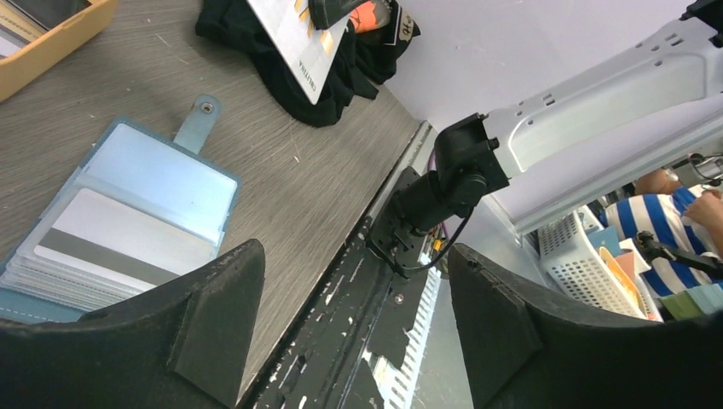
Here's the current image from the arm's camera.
Using depth, how far is the point at <617, 151> from the point at <462, 130> (centimeters)? Tell me briefly.
Answer:
41.1 cm or so.
distance camera the point at <462, 130>
Give it in centimeters. Tell me briefly.
Answer:
The point at <462, 130> sits about 40.8 cm away.
Which lies at a shorter distance from the camera: the point at <136, 374> or the point at <617, 151>? Tell me briefly.
Answer:
The point at <136, 374>, it seems.
